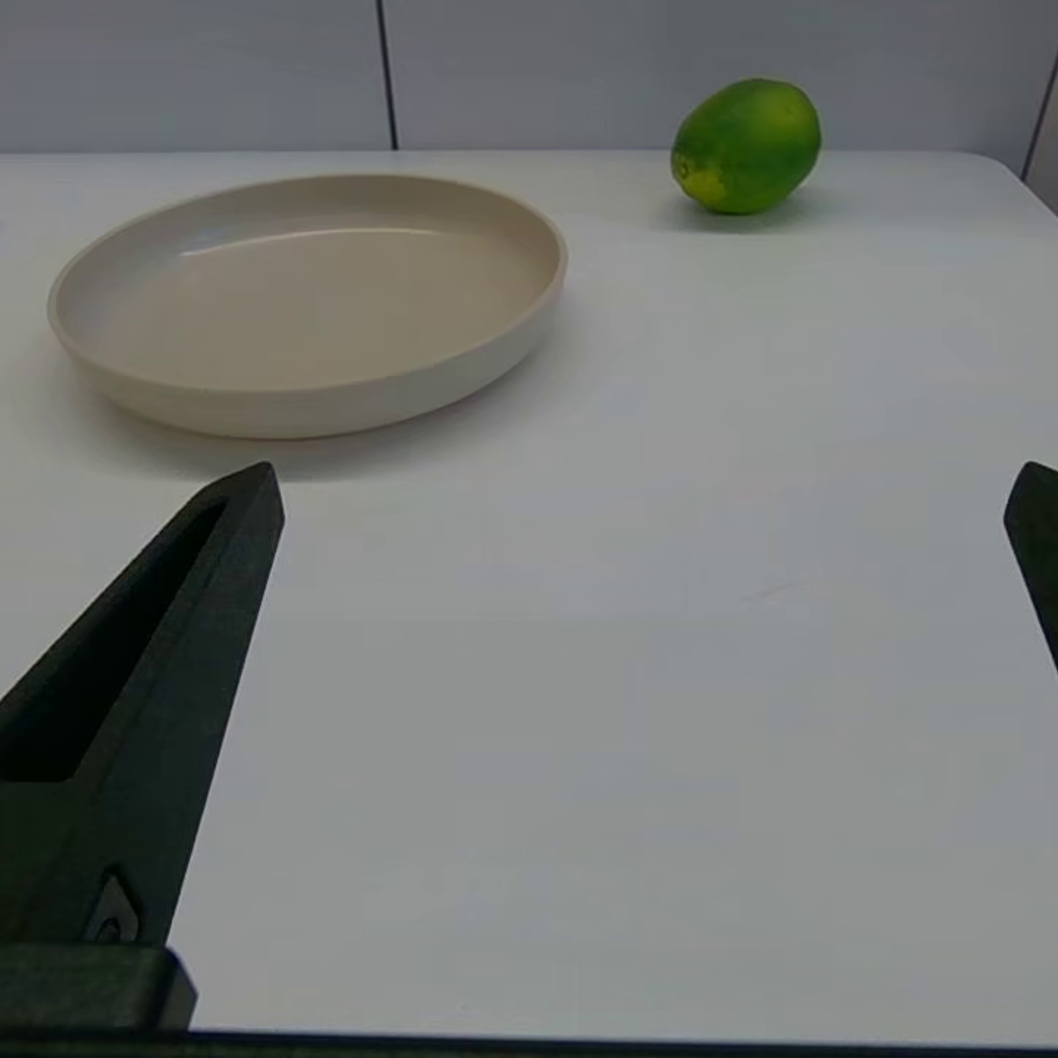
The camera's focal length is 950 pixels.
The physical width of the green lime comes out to 7.3 centimeters.
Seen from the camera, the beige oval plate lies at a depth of 41.1 centimeters.
